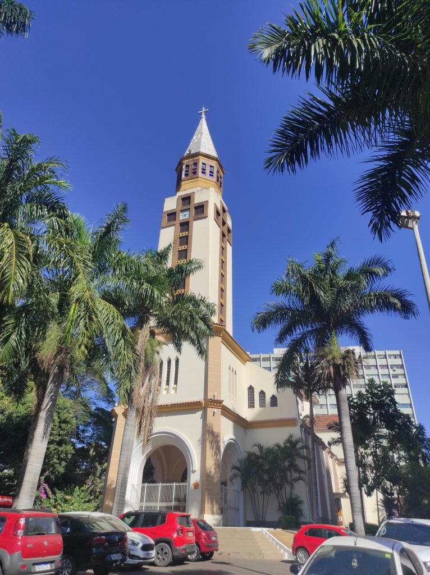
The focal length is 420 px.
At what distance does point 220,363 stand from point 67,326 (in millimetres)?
16930

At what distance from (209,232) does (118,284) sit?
18620mm

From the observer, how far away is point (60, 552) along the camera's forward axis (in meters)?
8.82

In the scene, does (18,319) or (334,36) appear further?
(18,319)

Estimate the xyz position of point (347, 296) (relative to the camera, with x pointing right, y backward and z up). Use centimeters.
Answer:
(615, -1942, -40)

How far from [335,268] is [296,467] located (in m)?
14.2

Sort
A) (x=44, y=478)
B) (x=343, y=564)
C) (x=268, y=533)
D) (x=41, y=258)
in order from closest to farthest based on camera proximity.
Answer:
(x=343, y=564) < (x=41, y=258) < (x=268, y=533) < (x=44, y=478)

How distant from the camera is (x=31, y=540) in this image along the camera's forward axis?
8336 mm

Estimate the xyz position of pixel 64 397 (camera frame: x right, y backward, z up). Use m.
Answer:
(-10.55, -29.33, -7.68)

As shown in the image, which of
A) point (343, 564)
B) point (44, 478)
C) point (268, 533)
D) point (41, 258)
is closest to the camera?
point (343, 564)

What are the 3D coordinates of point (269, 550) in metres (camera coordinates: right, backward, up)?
(2.34, -18.06, -11.34)

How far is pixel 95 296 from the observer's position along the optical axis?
12.4m

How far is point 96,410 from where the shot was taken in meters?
37.8

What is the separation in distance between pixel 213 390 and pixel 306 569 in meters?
21.1

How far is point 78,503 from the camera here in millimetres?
23172

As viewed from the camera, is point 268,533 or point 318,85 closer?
point 318,85

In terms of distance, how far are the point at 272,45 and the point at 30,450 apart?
1171 cm

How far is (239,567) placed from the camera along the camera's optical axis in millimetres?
13555

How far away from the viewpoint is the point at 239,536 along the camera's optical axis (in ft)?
63.9

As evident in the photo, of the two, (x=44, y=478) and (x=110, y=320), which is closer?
(x=110, y=320)

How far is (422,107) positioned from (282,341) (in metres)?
15.2

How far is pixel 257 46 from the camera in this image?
6902mm

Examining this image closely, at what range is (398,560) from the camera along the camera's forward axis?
15.1ft
